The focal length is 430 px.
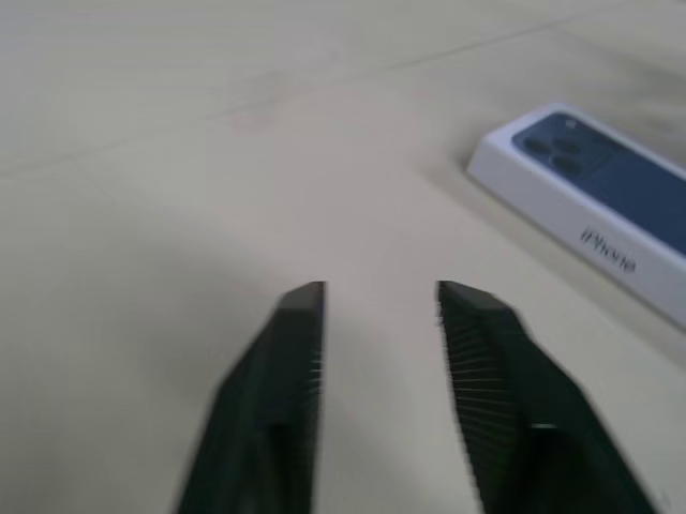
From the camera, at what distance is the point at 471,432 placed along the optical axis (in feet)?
0.26

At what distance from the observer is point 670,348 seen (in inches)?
7.72

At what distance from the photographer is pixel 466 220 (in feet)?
0.77

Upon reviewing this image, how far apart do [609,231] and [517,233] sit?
0.04 m

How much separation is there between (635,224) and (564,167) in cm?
4.7

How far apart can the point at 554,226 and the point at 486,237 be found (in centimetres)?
3.9

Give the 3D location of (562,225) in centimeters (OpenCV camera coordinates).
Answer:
(11.5, -2.0, 22.7)

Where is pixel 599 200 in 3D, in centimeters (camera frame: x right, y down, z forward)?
(12.9, -3.2, 21.5)

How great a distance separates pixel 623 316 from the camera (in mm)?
205

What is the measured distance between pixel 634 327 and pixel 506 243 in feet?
0.23

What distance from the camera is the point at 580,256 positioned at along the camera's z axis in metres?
0.23

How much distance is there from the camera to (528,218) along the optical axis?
239 mm

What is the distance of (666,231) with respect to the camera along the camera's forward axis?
205mm

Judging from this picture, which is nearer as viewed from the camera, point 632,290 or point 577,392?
point 577,392

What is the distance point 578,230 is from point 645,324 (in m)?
0.06

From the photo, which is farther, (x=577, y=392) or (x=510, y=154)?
(x=510, y=154)

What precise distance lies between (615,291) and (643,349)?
33 mm

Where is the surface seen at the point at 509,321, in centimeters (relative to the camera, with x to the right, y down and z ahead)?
(2.9, 1.1, 7.7)

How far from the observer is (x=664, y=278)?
0.20m

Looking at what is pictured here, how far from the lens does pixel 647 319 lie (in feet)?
0.67
